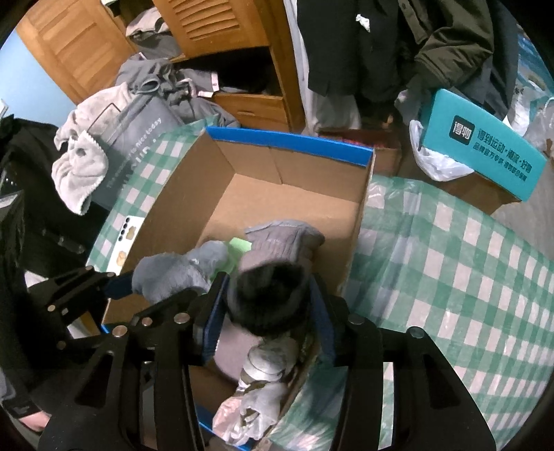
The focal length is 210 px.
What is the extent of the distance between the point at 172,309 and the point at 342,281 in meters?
0.120

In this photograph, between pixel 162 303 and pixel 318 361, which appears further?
pixel 318 361

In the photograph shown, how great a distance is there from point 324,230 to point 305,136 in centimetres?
12.9

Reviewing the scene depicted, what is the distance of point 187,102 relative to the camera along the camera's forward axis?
29.26 inches

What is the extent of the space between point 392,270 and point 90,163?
589mm

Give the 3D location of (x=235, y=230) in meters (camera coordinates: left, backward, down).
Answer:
(0.048, -0.318, 0.009)

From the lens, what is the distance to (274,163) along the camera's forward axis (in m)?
0.282

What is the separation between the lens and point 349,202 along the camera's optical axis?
285 millimetres

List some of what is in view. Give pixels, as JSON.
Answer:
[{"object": "green checked tablecloth", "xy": [450, 278]}]

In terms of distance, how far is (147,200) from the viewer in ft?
1.347

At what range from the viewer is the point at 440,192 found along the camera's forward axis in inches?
9.12

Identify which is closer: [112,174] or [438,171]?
[438,171]

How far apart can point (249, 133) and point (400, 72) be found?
40.8 centimetres

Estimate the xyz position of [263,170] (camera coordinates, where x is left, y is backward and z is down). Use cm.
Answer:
(0.7, -31.4, -8.0)

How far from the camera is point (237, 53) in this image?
0.706m

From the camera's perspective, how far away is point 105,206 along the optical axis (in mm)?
466

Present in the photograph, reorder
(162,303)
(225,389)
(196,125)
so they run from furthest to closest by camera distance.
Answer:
(196,125)
(225,389)
(162,303)

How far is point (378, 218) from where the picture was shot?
0.857 ft
